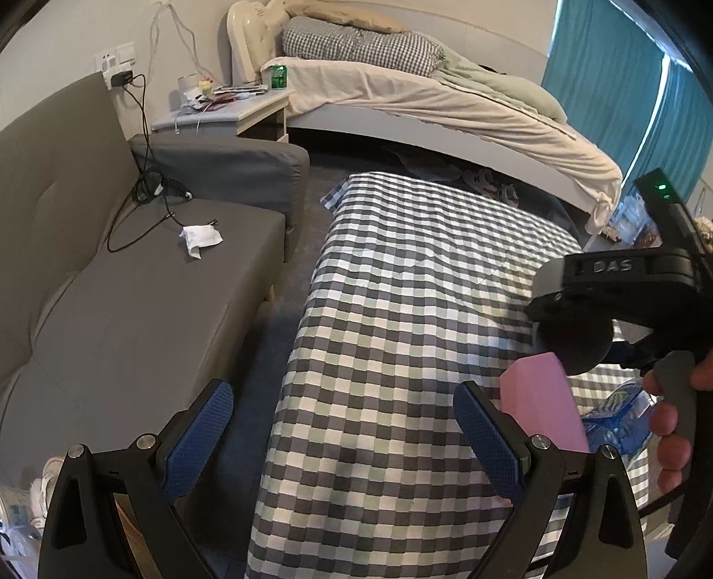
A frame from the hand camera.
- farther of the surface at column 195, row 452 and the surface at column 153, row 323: the surface at column 153, row 323
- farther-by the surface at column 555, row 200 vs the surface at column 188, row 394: 120.0 centimetres
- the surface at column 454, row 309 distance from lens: 23.6 centimetres
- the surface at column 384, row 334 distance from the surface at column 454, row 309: 7.1 centimetres
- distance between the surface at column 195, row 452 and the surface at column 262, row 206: 65.7 centimetres
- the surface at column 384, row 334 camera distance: 21.2 centimetres
